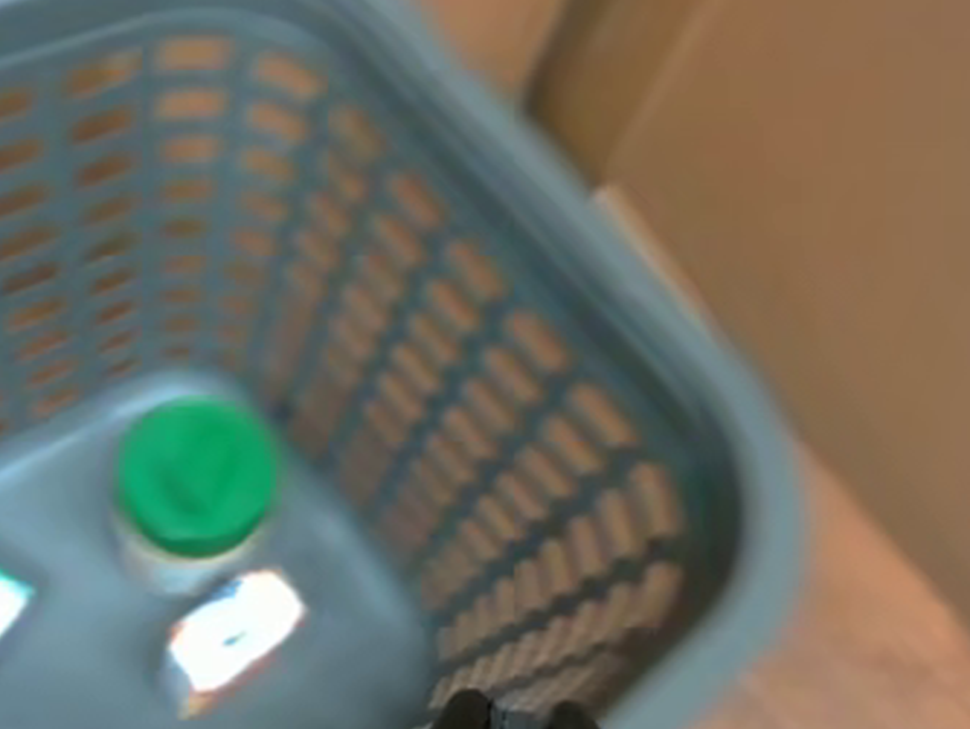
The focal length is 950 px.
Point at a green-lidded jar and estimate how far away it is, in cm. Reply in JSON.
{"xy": [201, 463], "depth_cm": 40.0}
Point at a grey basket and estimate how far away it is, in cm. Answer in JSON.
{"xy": [85, 158], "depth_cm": 35.0}
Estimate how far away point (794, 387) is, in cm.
70.7
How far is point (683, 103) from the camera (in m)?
0.682
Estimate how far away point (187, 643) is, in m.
0.374
